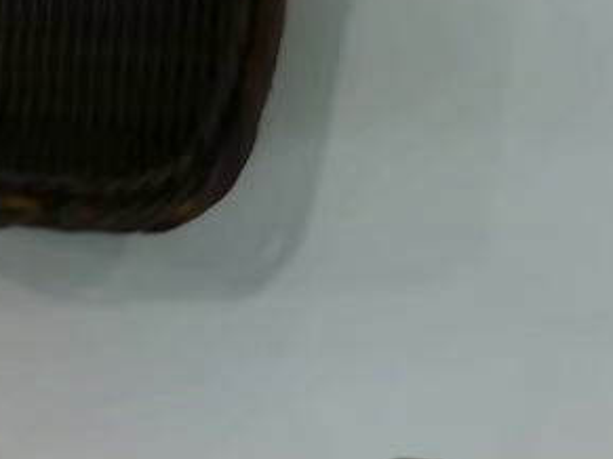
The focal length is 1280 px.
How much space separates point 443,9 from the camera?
48.0cm

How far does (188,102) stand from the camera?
1.560ft

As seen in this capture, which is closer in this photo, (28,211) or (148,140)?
(28,211)

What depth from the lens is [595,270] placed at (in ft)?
1.471

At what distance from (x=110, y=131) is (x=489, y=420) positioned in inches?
6.83

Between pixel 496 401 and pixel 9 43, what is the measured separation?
0.226m

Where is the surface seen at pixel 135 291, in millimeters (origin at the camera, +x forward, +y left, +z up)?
(464, 62, -22)

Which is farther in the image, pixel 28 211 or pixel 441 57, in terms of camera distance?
pixel 441 57

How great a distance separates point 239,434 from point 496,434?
0.290 ft

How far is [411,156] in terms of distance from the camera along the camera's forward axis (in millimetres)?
466

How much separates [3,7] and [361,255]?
17.0cm

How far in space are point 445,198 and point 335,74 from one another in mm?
63

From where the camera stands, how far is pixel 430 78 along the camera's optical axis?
1.553 ft

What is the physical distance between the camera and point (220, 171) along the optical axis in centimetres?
38.2

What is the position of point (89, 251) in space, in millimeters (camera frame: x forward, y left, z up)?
(469, 79, -8)

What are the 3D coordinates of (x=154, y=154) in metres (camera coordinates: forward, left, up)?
(0.471, 0.056, 0.028)

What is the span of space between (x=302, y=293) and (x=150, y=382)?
0.203 feet

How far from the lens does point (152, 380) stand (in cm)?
45.5

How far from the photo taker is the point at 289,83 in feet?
1.570

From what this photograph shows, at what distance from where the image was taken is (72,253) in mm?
470
